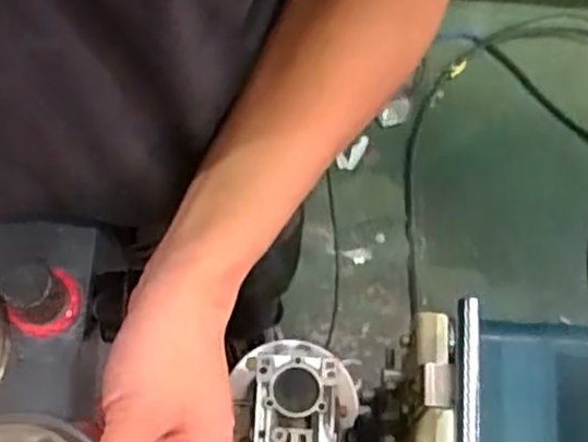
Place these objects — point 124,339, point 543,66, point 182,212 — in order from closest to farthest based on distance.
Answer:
1. point 124,339
2. point 182,212
3. point 543,66

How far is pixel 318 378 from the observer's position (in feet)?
2.113

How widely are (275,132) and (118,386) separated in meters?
0.141

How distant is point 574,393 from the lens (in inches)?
22.30

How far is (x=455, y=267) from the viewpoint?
4.547 feet

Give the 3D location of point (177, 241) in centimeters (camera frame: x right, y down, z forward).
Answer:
(-5.6, 1.0, 35.5)

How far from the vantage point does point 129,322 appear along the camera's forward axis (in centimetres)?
34.2

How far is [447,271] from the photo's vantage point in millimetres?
1382

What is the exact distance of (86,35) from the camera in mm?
295

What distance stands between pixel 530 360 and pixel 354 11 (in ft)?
1.053

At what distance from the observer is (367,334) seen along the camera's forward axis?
1.339m

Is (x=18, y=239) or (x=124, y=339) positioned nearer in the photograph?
(x=124, y=339)

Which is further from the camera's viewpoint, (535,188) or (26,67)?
(535,188)

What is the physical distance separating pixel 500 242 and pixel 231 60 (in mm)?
1125

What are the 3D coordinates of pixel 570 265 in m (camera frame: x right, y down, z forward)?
(0.501, 0.086, 1.419)

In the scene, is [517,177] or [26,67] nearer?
[26,67]

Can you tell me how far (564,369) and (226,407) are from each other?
315 mm

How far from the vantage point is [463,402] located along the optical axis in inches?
20.68

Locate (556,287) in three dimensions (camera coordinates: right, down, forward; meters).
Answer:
(0.471, 0.124, 1.394)

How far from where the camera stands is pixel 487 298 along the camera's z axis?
135.8 centimetres

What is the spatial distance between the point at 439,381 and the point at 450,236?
88.6cm

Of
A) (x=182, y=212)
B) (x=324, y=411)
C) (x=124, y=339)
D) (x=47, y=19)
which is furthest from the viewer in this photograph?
(x=324, y=411)

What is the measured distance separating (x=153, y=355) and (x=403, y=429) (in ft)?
1.030
